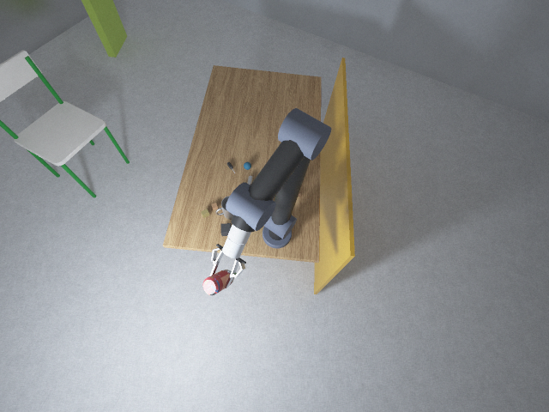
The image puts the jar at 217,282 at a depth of 0.93 meters.
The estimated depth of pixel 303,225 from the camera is 1.45 meters.
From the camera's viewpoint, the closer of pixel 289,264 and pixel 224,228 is pixel 224,228.
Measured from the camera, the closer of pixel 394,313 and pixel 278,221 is pixel 278,221.
